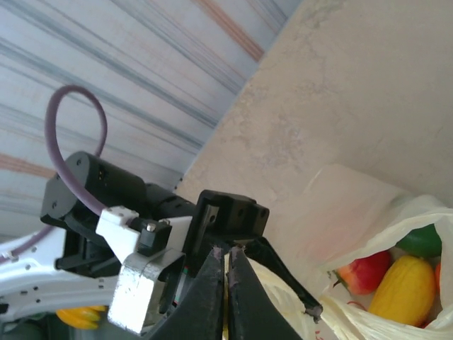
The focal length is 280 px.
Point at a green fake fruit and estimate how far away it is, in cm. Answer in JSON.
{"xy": [422, 242], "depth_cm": 32.3}
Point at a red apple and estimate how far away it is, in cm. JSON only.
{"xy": [361, 276], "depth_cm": 36.1}
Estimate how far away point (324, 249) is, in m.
0.45
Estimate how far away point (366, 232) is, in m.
0.41
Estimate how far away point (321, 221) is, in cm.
46.3
